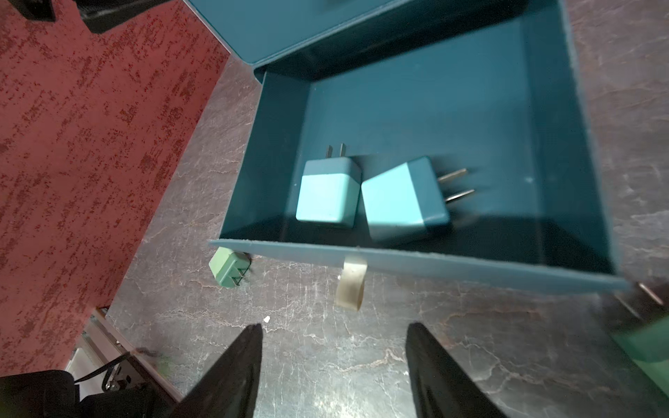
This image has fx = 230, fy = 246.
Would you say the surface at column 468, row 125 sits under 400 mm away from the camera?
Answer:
Yes.
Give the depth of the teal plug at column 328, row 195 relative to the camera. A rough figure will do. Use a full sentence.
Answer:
Seen from the camera, the teal plug at column 328, row 195 lies at a depth of 167 mm.
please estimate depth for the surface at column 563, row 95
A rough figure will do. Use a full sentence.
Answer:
The distance between the lens and the surface at column 563, row 95 is 97 mm.
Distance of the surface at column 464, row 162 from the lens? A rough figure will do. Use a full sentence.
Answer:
The surface at column 464, row 162 lies at roughly 148 mm from the camera.
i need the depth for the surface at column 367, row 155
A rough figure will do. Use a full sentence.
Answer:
The surface at column 367, row 155 lies at roughly 185 mm from the camera.
